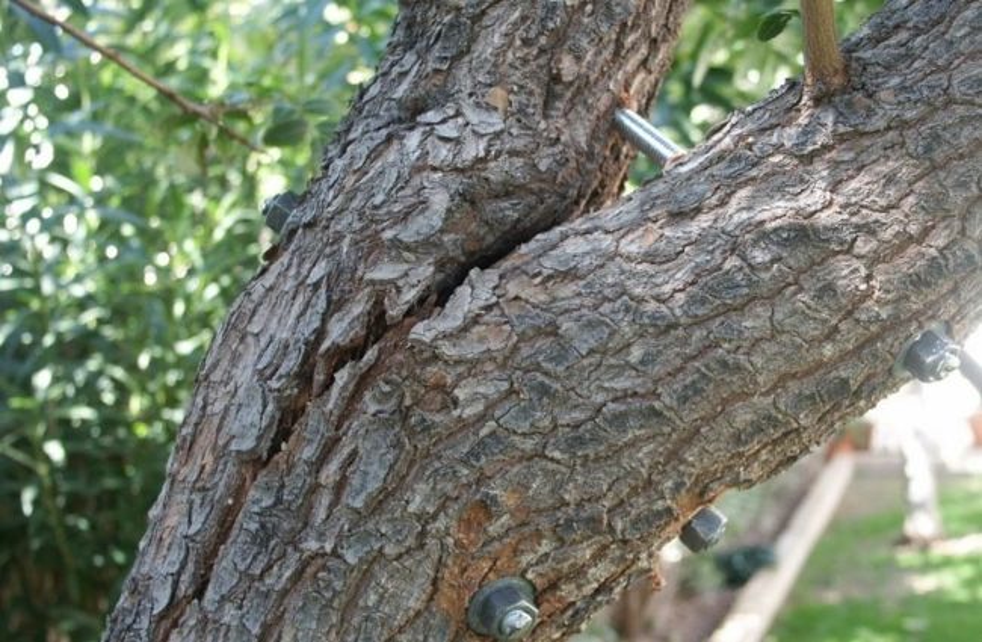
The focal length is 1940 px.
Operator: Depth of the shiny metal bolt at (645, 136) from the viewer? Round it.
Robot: ~1.44 m
